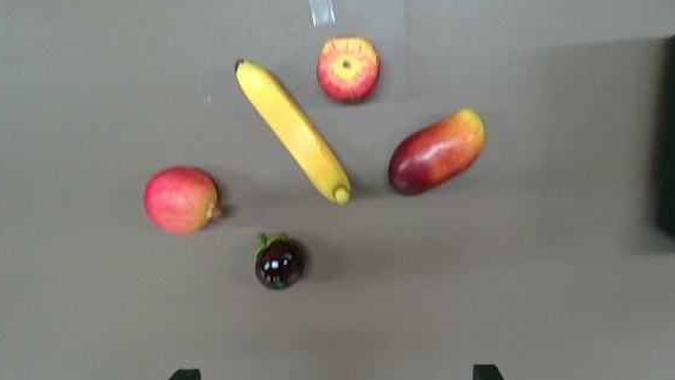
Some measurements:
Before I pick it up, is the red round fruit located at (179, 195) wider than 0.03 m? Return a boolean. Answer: true
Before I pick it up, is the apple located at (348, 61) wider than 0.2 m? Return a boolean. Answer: false
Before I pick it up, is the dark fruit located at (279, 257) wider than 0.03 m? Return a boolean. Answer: true
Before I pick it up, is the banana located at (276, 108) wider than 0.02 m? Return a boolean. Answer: true
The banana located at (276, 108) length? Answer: approx. 0.191 m
